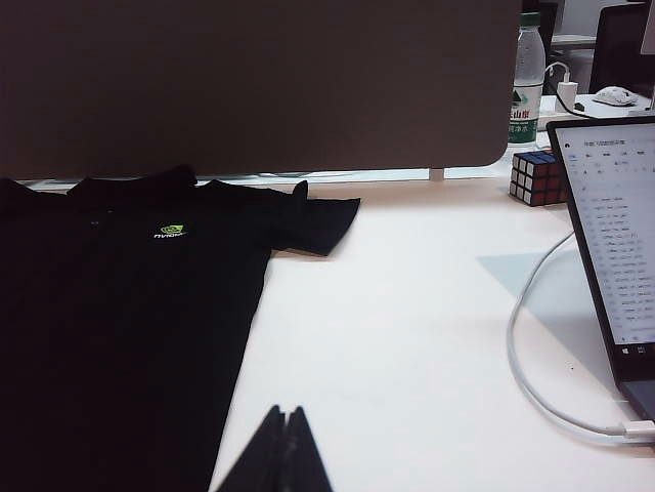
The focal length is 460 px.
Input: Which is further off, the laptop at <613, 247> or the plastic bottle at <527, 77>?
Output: the plastic bottle
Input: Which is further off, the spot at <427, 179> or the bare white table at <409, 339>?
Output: the spot at <427, 179>
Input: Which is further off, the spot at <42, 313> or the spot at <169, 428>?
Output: the spot at <42, 313>
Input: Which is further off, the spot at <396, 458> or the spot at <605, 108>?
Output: the spot at <605, 108>
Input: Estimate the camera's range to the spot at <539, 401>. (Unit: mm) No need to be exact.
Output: 319 millimeters
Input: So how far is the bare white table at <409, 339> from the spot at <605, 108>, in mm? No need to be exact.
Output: 1045 millimeters
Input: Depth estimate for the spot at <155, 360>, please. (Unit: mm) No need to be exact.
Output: 363 millimeters
